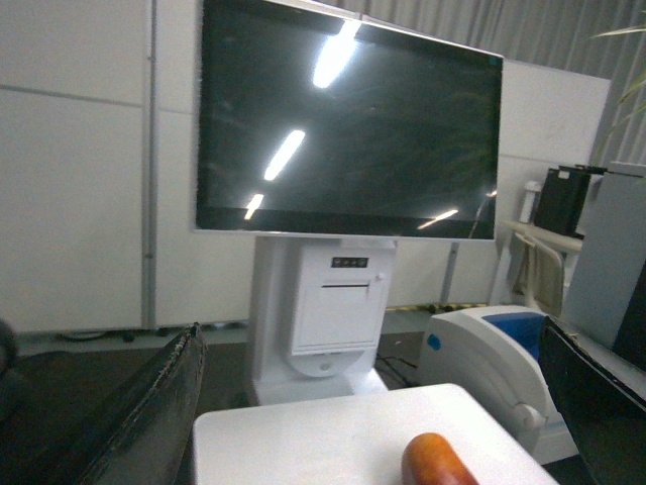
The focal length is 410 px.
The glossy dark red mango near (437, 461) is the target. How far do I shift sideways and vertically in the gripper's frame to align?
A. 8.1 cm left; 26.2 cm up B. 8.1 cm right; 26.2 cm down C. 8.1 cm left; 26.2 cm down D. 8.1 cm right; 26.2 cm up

B.

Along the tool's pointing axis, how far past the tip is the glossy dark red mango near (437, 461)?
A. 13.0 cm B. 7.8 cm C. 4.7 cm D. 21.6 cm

A.

